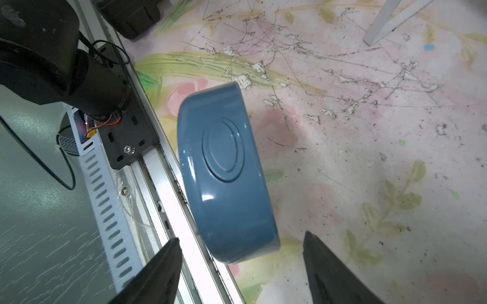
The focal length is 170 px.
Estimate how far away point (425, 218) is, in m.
0.165
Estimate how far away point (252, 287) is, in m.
0.178
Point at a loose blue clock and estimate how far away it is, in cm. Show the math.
Pixel: (224, 168)
Edges: (183, 186), (261, 165)
Size in pixels = √((261 − 183)² + (186 − 165)²) = 81 px
Actual size ≈ 3.9 cm
Depth = focal length × actual size ÷ size in pixels = 170 × 3.9 ÷ 81 = 8.2 cm
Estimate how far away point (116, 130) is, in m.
0.237
